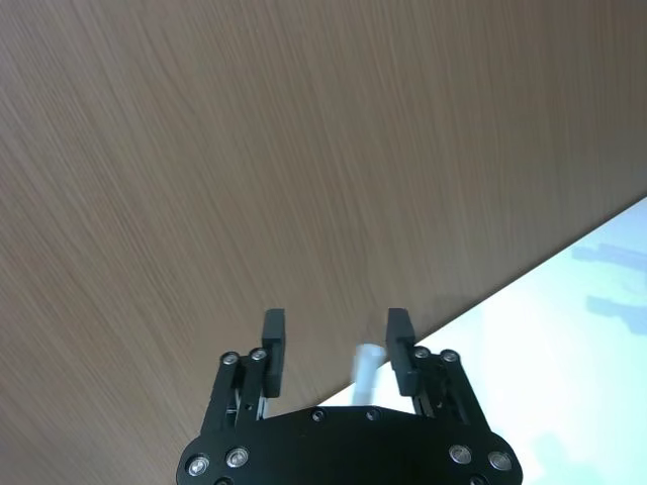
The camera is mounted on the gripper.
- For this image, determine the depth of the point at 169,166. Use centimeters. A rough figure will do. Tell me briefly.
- From the lens, the point at 169,166 is about 30 cm away.
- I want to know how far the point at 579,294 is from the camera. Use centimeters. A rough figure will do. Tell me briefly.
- From the viewpoint of this photo, the point at 579,294 is 43 cm away.
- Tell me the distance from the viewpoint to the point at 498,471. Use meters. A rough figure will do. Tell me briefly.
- Relative to the camera, the point at 498,471 sits at a depth of 0.10 m.
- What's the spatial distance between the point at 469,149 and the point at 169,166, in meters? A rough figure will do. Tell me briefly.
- Measured point to point, the point at 469,149 and the point at 169,166 are 0.30 m apart.
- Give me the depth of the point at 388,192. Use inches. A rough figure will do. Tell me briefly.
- The point at 388,192 has a depth from the camera of 15 in.
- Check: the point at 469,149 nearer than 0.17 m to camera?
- No
